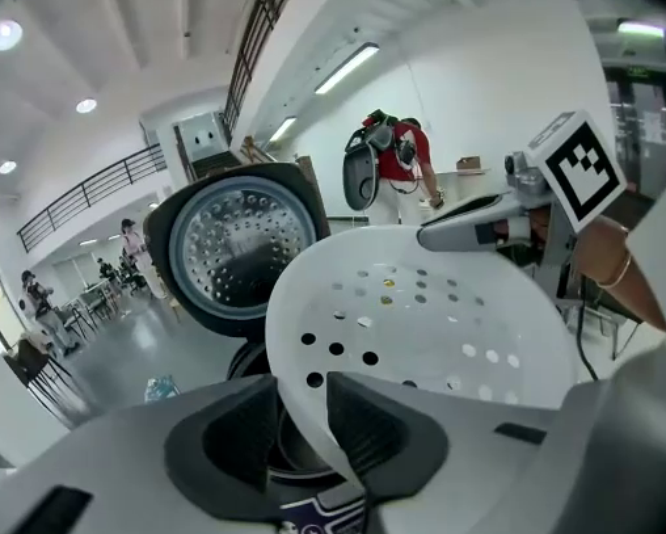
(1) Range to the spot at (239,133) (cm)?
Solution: about 367.8 cm
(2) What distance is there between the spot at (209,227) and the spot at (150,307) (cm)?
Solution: about 363.1 cm
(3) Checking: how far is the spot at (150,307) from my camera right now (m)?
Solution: about 2.407 m
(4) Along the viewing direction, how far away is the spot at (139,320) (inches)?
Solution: about 82.8 in
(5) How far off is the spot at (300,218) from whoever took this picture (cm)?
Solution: about 31.0 cm
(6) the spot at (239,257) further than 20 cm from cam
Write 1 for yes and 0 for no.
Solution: 1
